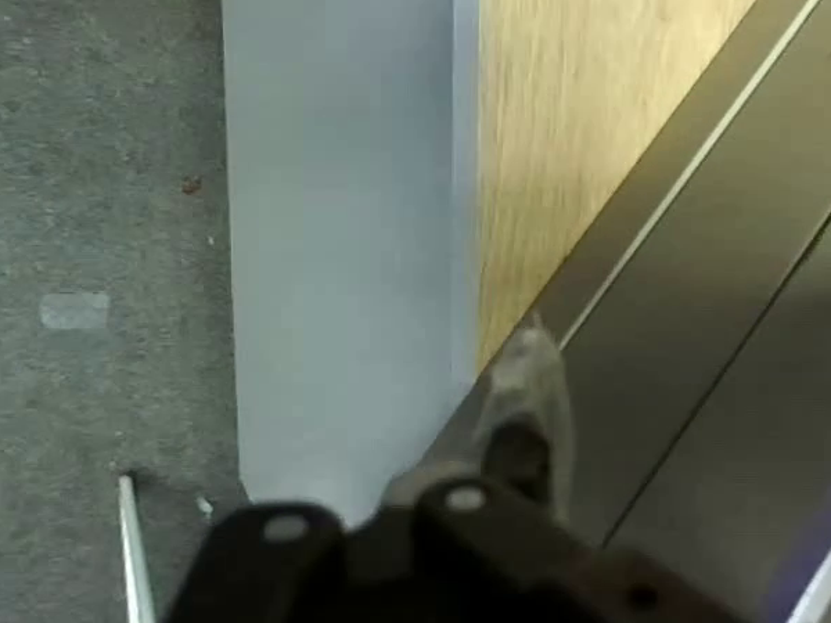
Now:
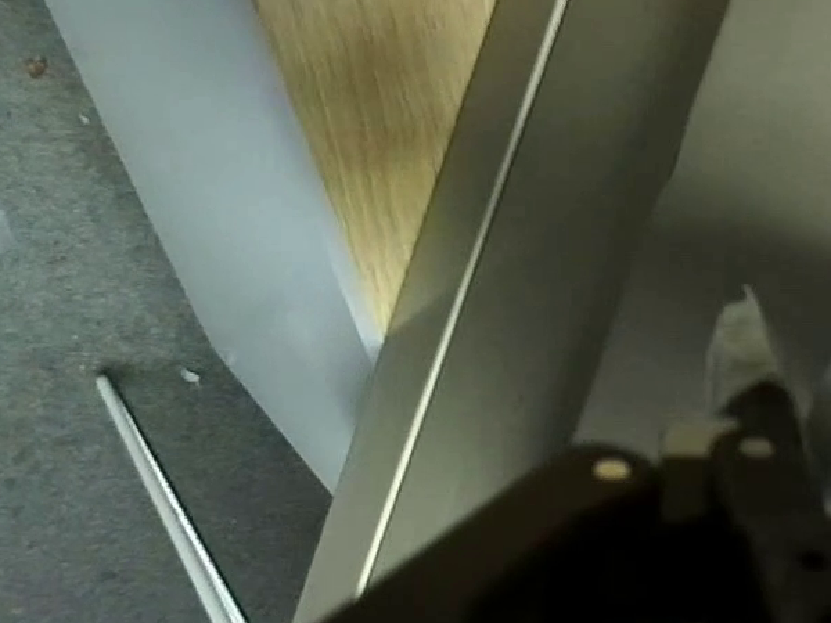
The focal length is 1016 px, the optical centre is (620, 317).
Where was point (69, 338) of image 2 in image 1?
[113, 432]
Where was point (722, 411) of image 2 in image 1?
on the gripper
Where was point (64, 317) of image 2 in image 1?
[118, 410]
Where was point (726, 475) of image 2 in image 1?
on the gripper
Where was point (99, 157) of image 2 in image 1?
[210, 276]
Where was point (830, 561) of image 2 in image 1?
on the gripper
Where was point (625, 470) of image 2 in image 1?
on the gripper
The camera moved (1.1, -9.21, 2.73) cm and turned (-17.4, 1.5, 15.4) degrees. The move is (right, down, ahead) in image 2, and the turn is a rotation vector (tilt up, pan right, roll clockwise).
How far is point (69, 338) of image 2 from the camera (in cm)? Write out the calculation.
Match in image 1: (113, 432)
Lens distortion: small
Corrected for the turn = (113, 432) rotated by (17.4, -1.5, -15.4) degrees = (92, 260)
Shift in y = 260 - 338 = -78 px
Pixels from centre = 260 - 317 = -57 px
Depth = (focal length · move down - pixels from centre · move ahead) / shift = (1016 · (-9.21) - (-57) · 2.73) / (-78) = (-9357.36 - (-155.61)) / (-78) = -9201.75 / (-78) = 118.0 cm
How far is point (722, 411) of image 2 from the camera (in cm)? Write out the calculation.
Match in image 1: it moves with the camera, so can't triangulate
Depth ≈ 14.8 cm
